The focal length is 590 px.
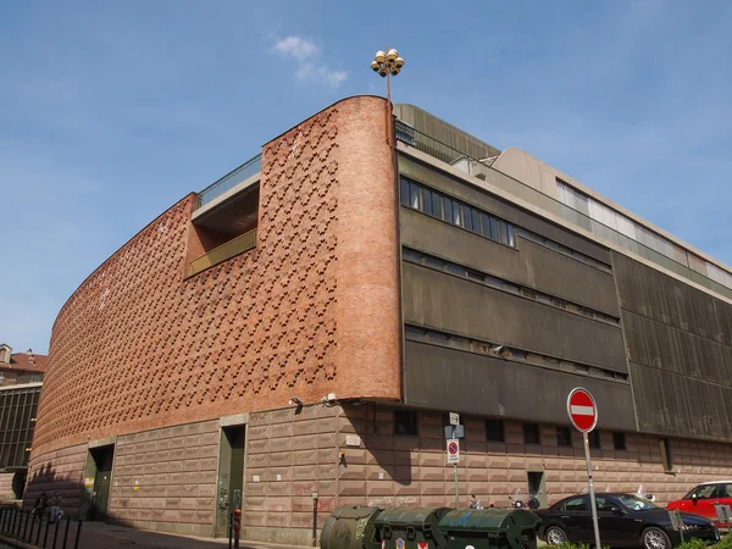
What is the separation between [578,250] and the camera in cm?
3061

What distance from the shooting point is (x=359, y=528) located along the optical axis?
12.5 meters

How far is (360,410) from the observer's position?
61.7 feet

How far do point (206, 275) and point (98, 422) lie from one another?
531 inches

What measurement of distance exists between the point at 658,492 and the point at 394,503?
1963 centimetres

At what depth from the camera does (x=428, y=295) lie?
21.3 metres

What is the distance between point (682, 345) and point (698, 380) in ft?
7.60

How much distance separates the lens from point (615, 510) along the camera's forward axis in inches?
614

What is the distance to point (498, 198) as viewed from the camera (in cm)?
2653

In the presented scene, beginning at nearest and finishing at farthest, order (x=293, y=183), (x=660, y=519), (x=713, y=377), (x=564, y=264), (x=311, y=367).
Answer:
(x=660, y=519) → (x=311, y=367) → (x=293, y=183) → (x=564, y=264) → (x=713, y=377)

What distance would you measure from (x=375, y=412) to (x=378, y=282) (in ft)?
14.0

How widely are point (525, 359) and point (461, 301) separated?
14.7 feet

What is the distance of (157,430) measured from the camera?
27.6 metres

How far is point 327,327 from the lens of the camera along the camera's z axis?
64.8 ft

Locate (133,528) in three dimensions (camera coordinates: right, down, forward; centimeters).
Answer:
(-1073, 1174, 2709)

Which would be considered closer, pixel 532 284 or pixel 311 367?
pixel 311 367

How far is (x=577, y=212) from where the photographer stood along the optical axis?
105ft

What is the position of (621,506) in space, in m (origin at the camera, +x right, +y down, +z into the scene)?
(6.77, 6.16, 15.55)

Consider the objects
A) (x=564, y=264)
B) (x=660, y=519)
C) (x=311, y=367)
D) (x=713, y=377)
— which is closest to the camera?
(x=660, y=519)

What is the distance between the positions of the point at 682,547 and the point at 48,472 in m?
40.7

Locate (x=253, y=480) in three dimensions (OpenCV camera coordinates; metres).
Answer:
(-4.01, 7.30, 20.86)

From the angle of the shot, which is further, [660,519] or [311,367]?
[311,367]

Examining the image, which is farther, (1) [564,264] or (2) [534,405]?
(1) [564,264]
